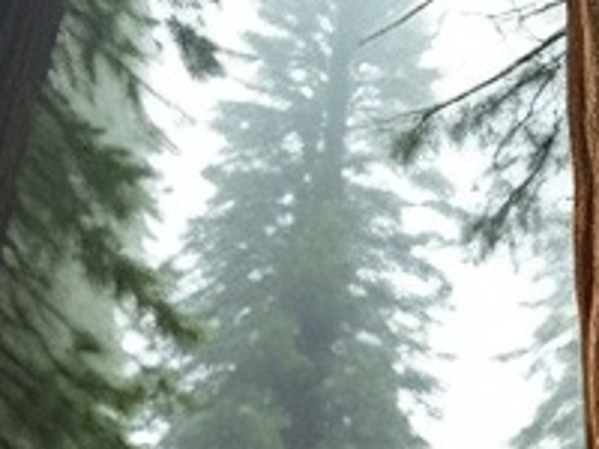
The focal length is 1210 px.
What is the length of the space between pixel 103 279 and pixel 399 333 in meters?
15.8

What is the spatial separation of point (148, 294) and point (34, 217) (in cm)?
108

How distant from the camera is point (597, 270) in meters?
2.64

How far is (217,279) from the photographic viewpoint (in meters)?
24.5

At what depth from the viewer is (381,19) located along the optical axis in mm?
33587

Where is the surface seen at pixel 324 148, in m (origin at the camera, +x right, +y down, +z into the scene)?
(0.62, -1.72, 27.68)

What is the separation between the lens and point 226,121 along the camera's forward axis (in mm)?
28879

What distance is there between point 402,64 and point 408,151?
24.2 m

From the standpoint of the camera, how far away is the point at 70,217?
926 centimetres

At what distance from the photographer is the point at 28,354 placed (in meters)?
8.93

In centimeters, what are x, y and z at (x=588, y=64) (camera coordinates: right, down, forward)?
(74, -41, 304)

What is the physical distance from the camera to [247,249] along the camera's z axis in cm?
2465

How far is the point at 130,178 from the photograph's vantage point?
9.16 meters

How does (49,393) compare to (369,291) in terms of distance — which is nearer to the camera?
(49,393)

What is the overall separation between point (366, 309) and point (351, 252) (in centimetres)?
170

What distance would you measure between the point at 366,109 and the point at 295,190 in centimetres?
394

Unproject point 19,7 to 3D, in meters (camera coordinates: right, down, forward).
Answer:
(-1.80, -1.42, 8.43)

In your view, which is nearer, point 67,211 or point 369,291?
point 67,211

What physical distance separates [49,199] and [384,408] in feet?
44.7

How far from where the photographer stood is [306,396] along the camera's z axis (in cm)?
2232
